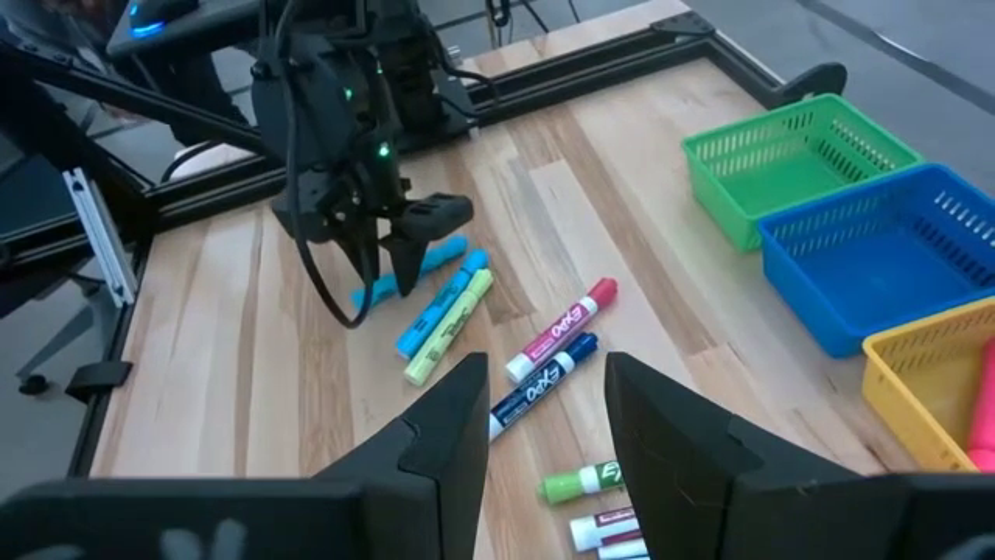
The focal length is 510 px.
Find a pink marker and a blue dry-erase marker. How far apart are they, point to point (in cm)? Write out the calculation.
Pink marker: pixel (554, 336), depth ≈ 40.1 cm
Blue dry-erase marker: pixel (412, 339), depth ≈ 42.7 cm
Offset across the image ≈ 11.7 cm
Depth offset = 42.7 - 40.1 = 2.6 cm
Distance = sqrt(offset across the image^2 + depth offset^2) = sqrt(11.7^2 + 2.6^2) = 12.0 cm
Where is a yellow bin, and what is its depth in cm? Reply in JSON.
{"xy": [924, 355], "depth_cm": 33.1}
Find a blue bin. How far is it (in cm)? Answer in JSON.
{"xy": [879, 254], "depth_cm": 40.8}
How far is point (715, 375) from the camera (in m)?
0.38
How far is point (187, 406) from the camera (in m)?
0.45
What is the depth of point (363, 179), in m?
0.39
